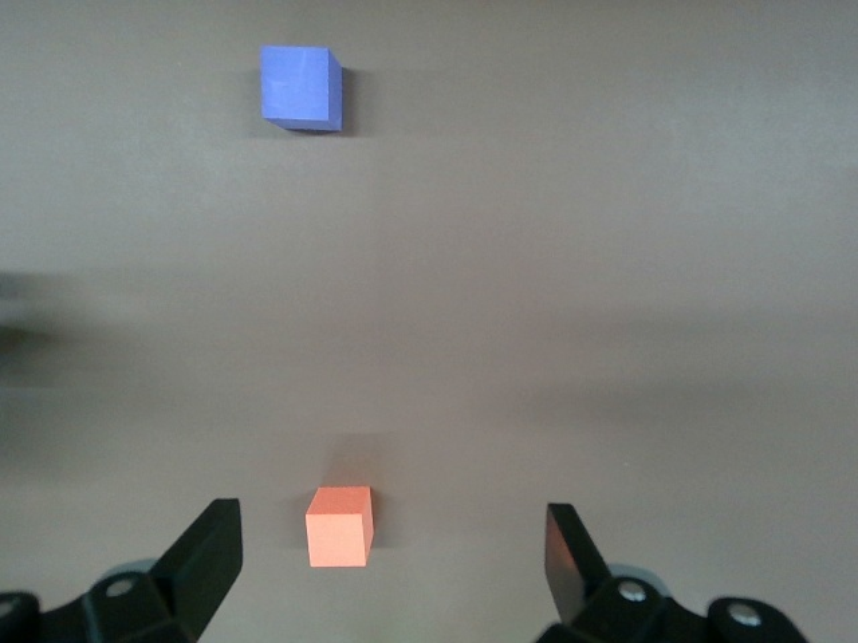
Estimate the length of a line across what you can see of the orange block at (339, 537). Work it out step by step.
Actual size ≈ 8.4 cm
Opposite edges: (339, 486), (339, 567)
Size in pixels = 567 − 486 = 81 px
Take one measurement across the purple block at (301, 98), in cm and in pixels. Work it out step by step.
Actual size ≈ 7.0 cm
Opposite edges: (301, 47), (301, 130)
Size in pixels = 130 − 47 = 83 px
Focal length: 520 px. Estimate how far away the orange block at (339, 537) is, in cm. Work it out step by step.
Depth = focal length × actual size ÷ size in pixels = 520 × 8.4 ÷ 81 = 53.9 cm
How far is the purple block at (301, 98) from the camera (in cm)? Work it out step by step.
Depth = focal length × actual size ÷ size in pixels = 520 × 7.0 ÷ 83 = 43.9 cm
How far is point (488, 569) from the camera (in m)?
0.619
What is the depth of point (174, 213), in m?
0.535
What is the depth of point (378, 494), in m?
0.600
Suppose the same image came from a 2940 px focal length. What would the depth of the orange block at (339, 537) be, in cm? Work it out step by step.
Depth = focal length × actual size ÷ size in pixels = 2940 × 8.4 ÷ 81 = 304.9 cm
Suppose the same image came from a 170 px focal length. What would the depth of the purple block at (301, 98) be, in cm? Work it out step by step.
Depth = focal length × actual size ÷ size in pixels = 170 × 7.0 ÷ 83 = 14.3 cm
